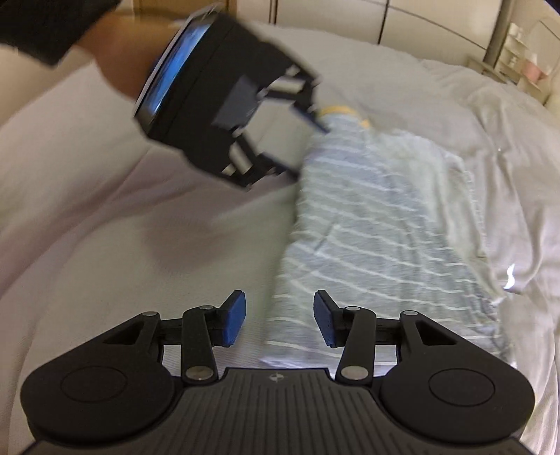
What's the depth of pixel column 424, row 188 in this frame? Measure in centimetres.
29.6 cm

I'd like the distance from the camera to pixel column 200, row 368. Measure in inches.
2.3 in

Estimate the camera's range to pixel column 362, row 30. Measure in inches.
53.8 in

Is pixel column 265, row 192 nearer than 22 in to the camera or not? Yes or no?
Yes

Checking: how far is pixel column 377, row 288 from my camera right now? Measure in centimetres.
22.0 cm

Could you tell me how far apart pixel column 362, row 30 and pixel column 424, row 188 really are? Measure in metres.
1.826 m

